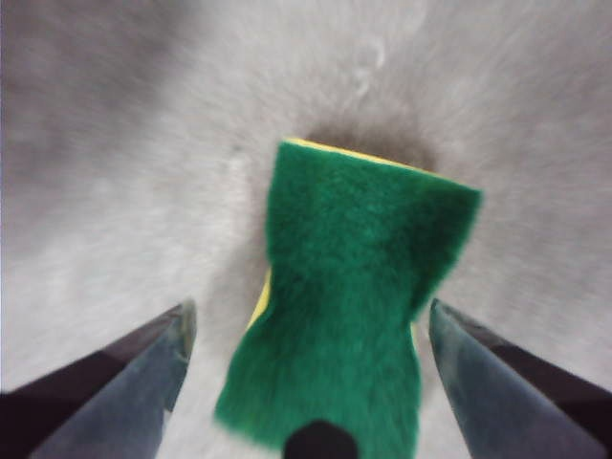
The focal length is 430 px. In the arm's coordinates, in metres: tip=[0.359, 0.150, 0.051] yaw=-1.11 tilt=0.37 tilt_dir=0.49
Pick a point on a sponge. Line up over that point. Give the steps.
Sponge: pixel (366, 231)
Where the gripper would land: (313, 306)
Offset right in the picture ≈ 0.017 m
Offset up in the picture ≈ 0.025 m
Picture right, in the arm's axes = (cos(yaw), sin(yaw)) = (cos(-1.11), sin(-1.11)) = (0.445, -0.896)
Picture up, in the arm's axes = (-sin(yaw), cos(yaw)) = (0.896, 0.445)
Move = offset right · picture right + offset up · picture up = 0.017 · (0.445, -0.896) + 0.025 · (0.896, 0.445) = (0.030, -0.004) m
New position = tip + move = (0.359, 0.150) + (0.030, -0.004) = (0.389, 0.146) m
Distance to move = √(0.030² + (-0.004)²) = 0.030 m
Lined up to begin with (within 0.02 m)? 0.030 ≥ 0.02, so no
